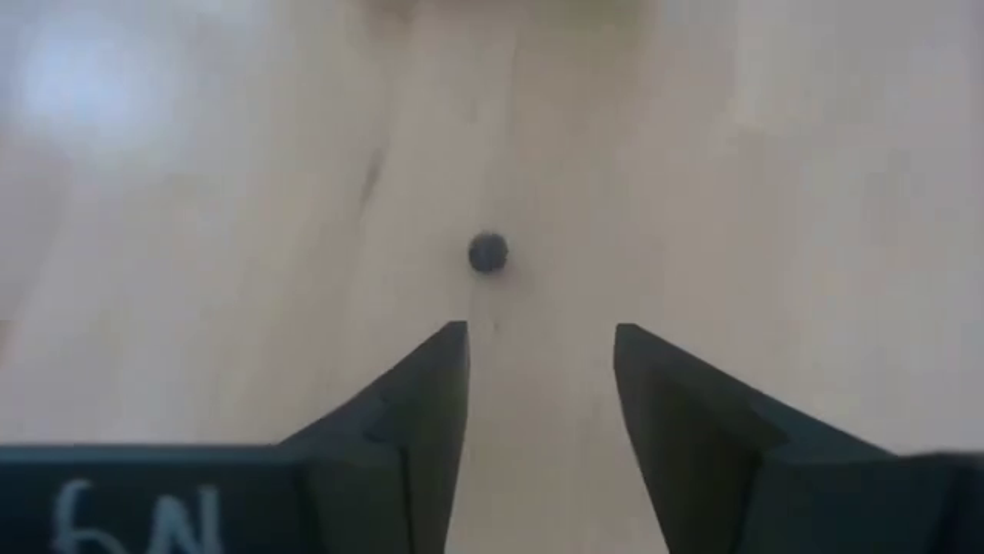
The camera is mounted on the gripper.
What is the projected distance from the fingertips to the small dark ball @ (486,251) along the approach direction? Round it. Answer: approx. 9 centimetres
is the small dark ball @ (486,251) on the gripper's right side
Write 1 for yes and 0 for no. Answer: 0
